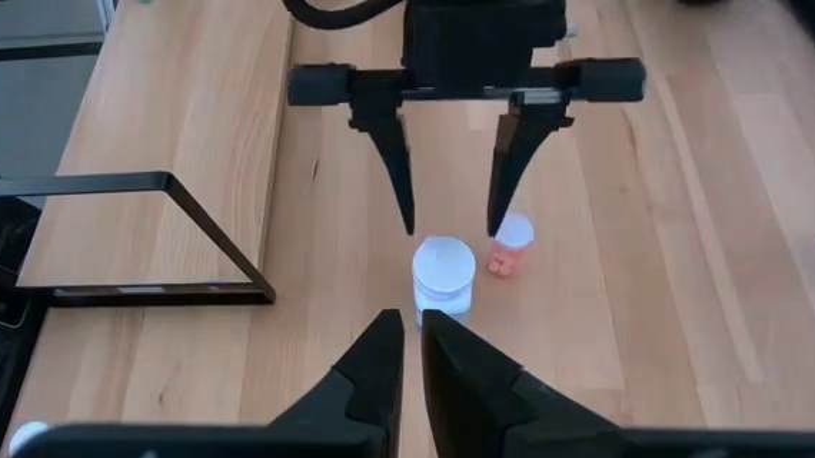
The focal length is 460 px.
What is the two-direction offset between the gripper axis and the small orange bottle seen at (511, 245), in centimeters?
8.7 cm to the right; 5.0 cm down.
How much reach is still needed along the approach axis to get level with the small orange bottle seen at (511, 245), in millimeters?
203 mm.
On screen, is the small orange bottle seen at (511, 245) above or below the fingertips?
Above.
